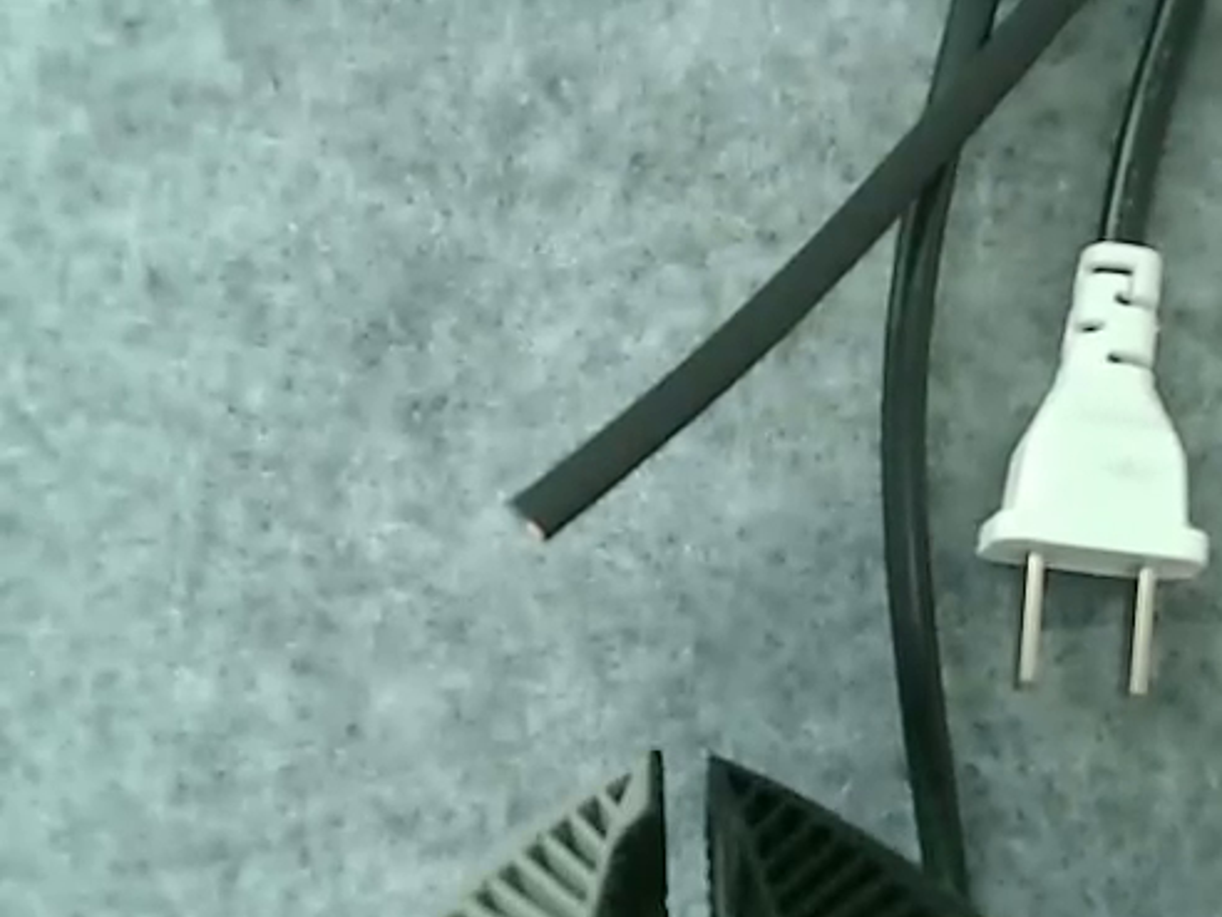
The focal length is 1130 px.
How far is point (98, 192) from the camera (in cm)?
14.8
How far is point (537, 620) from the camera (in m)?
0.15
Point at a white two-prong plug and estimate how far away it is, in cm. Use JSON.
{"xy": [1096, 485], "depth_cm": 13.6}
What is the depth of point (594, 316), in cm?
14.9
